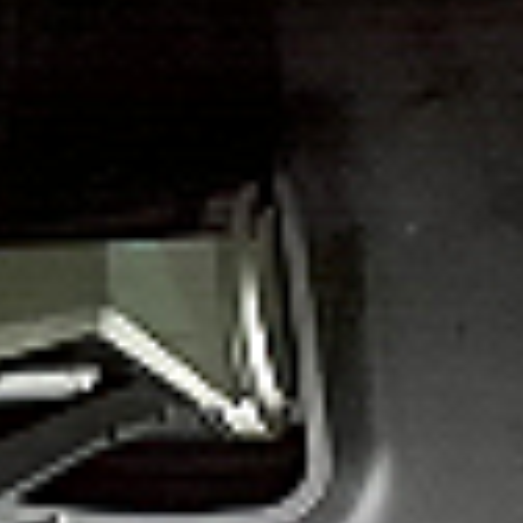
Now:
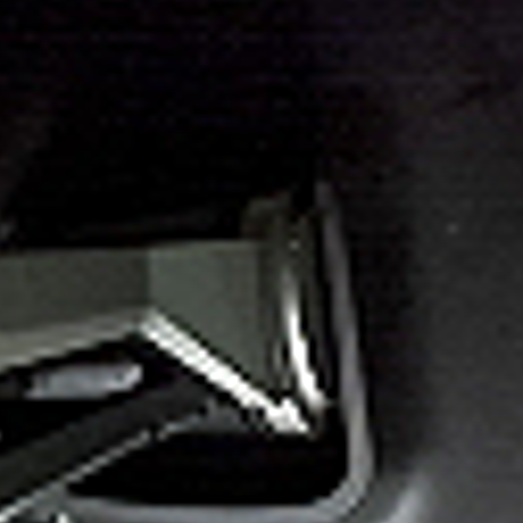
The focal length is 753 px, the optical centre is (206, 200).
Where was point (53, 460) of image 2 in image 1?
[6, 468]
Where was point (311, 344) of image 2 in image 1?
[270, 344]
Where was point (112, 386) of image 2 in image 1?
[70, 386]
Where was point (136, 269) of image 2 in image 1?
[95, 267]
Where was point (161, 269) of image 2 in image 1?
[120, 268]
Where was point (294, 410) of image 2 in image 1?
[252, 411]
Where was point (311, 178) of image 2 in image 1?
[270, 176]
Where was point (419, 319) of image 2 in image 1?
[378, 319]
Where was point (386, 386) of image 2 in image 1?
[345, 387]
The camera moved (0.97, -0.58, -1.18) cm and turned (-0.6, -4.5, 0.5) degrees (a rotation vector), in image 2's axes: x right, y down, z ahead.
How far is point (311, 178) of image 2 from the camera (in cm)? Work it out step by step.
Match in image 1: (270, 176)
Lens distortion: small
Corrected for the turn = (270, 176) rotated by (0.6, 4.5, -0.5) degrees = (330, 167)
Shift in x = 330 - 311 = 19 px
Pixels from centre = 330 - 206 = 124 px
Depth = (focal length * move right - pixels from centre * move ahead) / shift = (753 * 0.97 - 124 * (-1.18)) / 19 = (730.41 - (-146.32)) / 19 = 876.73 / 19 = 46.1 cm
